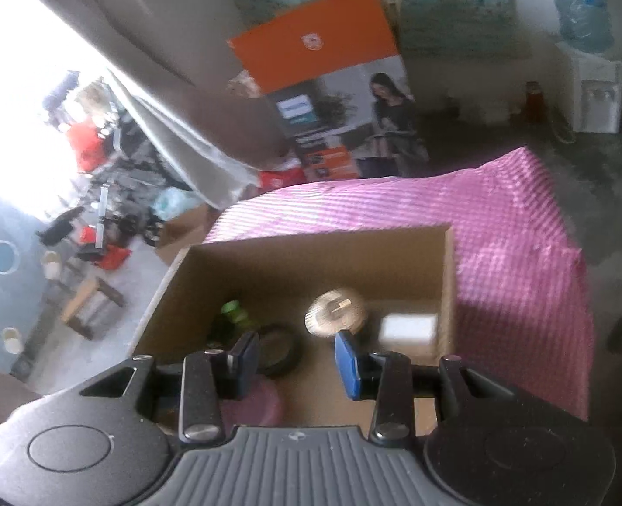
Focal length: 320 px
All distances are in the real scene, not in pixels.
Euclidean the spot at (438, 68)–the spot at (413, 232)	53.4 inches
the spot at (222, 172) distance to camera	53.6 inches
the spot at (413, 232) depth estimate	10.3 inches
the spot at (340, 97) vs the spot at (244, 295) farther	The spot at (340, 97)
